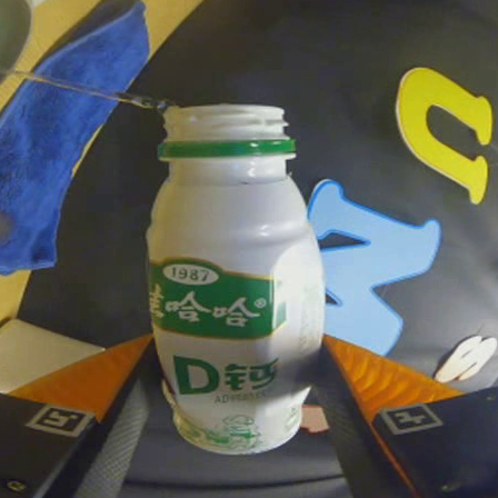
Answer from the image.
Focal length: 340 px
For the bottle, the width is 5.5 cm.
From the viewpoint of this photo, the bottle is 9.1 cm away.
